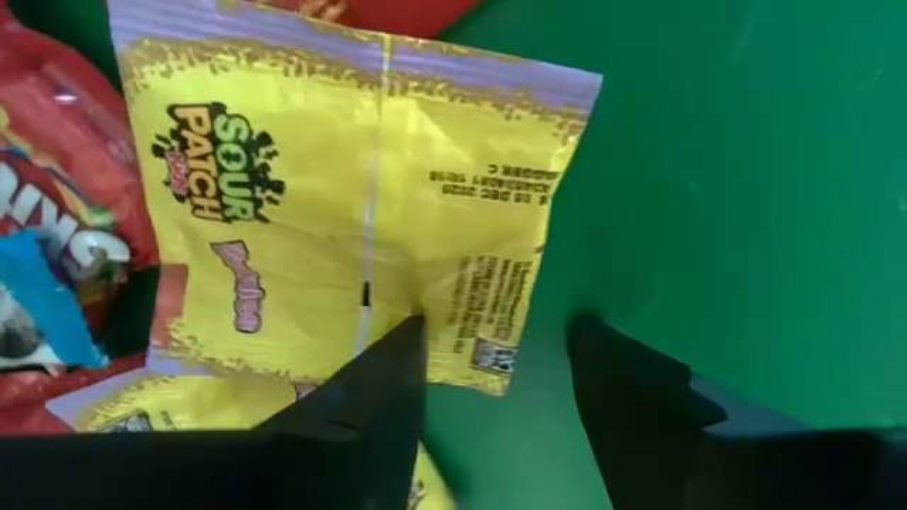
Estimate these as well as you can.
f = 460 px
The yellow packet at column 356, row 197 lies roughly 4.8 cm from the fingertips.
